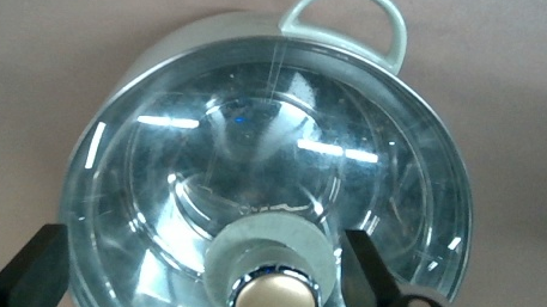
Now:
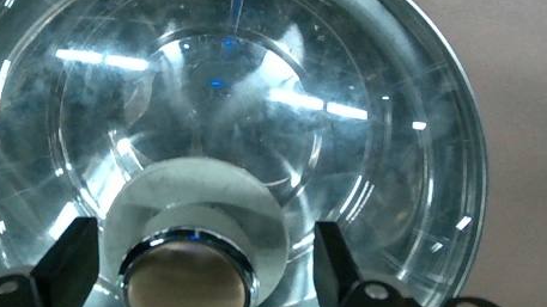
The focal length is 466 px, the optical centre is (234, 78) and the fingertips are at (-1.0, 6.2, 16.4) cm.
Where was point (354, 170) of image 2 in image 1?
[369, 198]
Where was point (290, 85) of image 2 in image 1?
[315, 137]
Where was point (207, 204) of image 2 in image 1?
[281, 245]
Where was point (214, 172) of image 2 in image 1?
[286, 222]
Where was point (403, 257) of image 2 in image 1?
[410, 273]
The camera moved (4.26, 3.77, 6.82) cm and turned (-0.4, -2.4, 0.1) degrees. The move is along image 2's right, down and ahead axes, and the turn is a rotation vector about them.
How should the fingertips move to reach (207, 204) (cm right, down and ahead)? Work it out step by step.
Match in image 1: (281, 245)
Lens distortion: small
With the camera's turn undone = (281, 245) rotated by (0.4, 2.4, -0.1) degrees = (301, 242)
Parallax in x = 301 - 207 = 94 px
Pixels from centre = 301 - 234 = 67 px
Depth = (focal length * move right - pixels from centre * move ahead) / parallax = (466 * 4.26 - 67 * 6.82) / 94 = (1985.16 - 456.94) / 94 = 1528.22 / 94 = 16.3 cm
Right of the camera = (x - centre x) * depth / focal length = (207 - 234) * 16.3 / 466 = -0.9 cm
Down from the camera = (y - centre y) * depth / focal length = (204 - 78) * 16.3 / 466 = 4.4 cm
Offset = (right, down, depth) - fingertips = (-0.9, 4.4, 16.3) - (-1.0, 6.2, 16.4) = (0.1, -1.8, -0.1) cm
Is that point where the fingertips would close? maybe
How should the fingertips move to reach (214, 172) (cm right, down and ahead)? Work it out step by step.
Match in image 1: (286, 222)
Lens distortion: small
With the camera's turn undone = (286, 222) rotated by (0.4, 2.4, -0.1) degrees = (306, 219)
Parallax in x = 306 - 214 = 92 px
Pixels from centre = 306 - 234 = 72 px
Depth = (focal length * move right - pixels from centre * move ahead) / parallax = (466 * 4.26 - 72 * 6.82) / 92 = (1985.16 - 491.04) / 92 = 1494.12 / 92 = 16.2 cm
Right of the camera = (x - centre x) * depth / focal length = (214 - 234) * 16.2 / 466 = -0.7 cm
Down from the camera = (y - centre y) * depth / focal length = (172 - 78) * 16.2 / 466 = 3.3 cm
Offset = (right, down, depth) - fingertips = (-0.7, 3.3, 16.2) - (-1.0, 6.2, 16.4) = (0.3, -2.9, -0.2) cm
Is that point where the fingertips would close? no
